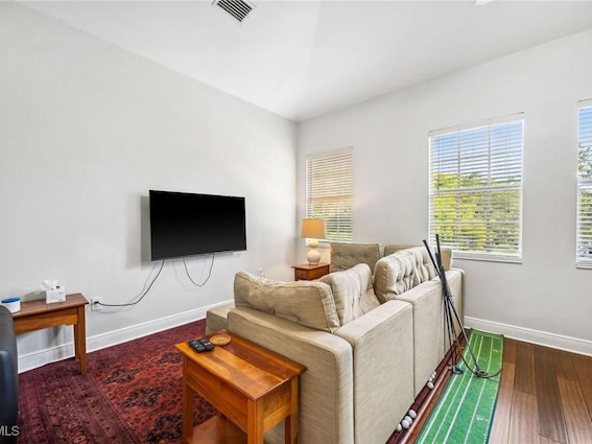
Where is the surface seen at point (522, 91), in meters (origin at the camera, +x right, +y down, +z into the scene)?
(2.37, -1.37, 3.07)

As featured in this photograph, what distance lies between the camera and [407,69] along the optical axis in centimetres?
339

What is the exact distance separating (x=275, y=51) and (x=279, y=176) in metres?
1.99

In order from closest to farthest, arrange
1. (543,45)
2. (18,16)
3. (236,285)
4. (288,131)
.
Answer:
(236,285) → (18,16) → (543,45) → (288,131)

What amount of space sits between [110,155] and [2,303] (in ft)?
5.00

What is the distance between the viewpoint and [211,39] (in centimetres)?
280

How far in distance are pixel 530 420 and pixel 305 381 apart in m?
1.63

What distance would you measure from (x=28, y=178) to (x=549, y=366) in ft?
15.6

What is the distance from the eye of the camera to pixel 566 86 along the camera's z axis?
113 inches

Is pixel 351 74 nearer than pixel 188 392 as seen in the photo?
No

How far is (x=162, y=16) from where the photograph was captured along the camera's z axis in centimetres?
248

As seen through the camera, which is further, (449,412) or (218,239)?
(218,239)

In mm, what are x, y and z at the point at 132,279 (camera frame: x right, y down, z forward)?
(-1767, 617, 2925)

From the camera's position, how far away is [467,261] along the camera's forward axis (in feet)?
11.2

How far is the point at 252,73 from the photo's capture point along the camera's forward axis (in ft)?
11.3

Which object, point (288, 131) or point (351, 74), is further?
point (288, 131)

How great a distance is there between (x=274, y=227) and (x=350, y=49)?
2680mm

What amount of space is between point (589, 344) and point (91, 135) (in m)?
5.09

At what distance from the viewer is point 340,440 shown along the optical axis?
1214 millimetres

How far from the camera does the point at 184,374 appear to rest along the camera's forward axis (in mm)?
1498

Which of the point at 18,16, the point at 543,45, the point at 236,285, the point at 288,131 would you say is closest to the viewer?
the point at 236,285

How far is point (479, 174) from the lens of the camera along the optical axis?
3352 millimetres

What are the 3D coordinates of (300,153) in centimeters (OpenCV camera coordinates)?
(6, -124, 505)
